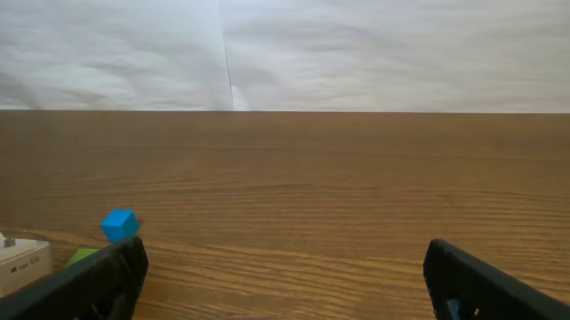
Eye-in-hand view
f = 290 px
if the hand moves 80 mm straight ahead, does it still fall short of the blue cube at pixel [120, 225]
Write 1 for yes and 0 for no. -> 1
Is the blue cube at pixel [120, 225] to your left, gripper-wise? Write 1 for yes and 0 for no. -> 1
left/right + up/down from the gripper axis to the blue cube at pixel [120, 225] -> 189 mm left, 145 mm down
